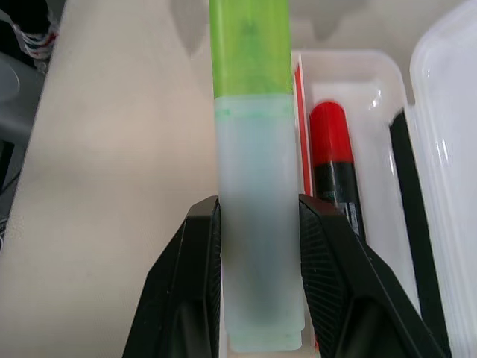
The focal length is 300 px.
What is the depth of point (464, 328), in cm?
12.1
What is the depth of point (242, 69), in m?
0.08
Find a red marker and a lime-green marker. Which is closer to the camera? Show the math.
Red marker: at (332, 153), depth ≈ 14.2 cm
Lime-green marker: at (249, 29), depth ≈ 8.3 cm
Compare the depths: 8.3 < 14.2
Closer: lime-green marker
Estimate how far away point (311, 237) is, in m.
0.08
